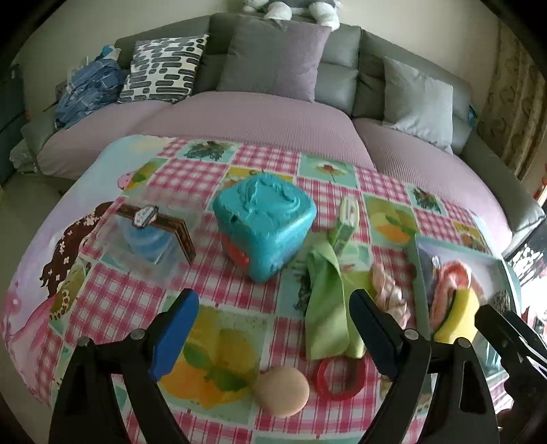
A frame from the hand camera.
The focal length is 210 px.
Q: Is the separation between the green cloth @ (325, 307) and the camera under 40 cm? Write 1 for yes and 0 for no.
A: 1
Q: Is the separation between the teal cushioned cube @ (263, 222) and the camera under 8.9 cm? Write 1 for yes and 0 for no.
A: 0
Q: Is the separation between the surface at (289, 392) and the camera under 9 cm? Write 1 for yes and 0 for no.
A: 0
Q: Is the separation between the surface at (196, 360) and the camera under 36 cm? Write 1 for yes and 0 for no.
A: 1
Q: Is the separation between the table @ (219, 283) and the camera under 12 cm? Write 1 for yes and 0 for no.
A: 0
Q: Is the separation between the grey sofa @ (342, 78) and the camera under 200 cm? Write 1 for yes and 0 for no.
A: 1
